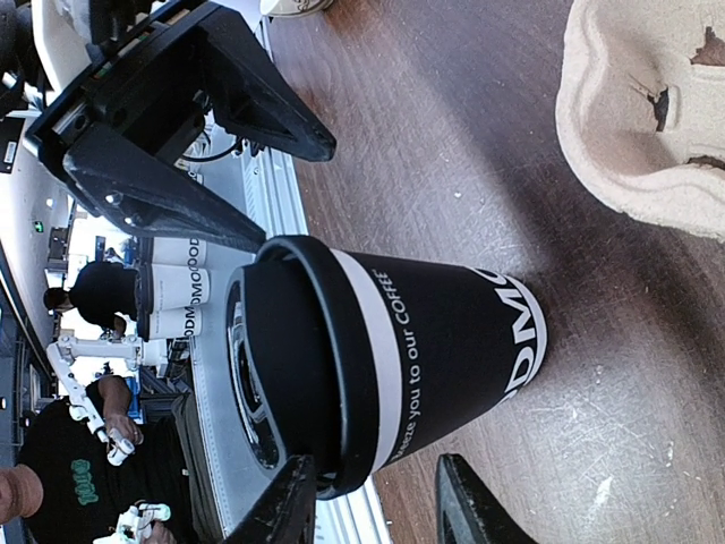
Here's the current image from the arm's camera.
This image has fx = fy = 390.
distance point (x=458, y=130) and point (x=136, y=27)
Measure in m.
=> Best guess: 0.178 metres.
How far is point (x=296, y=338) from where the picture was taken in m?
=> 0.094 metres from the camera.
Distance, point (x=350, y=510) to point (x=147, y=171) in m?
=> About 0.286 metres apart.
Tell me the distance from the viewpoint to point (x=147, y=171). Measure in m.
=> Roughly 0.113 metres.
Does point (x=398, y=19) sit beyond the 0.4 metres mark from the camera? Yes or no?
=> No.
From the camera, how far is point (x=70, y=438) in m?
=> About 0.724 metres from the camera.
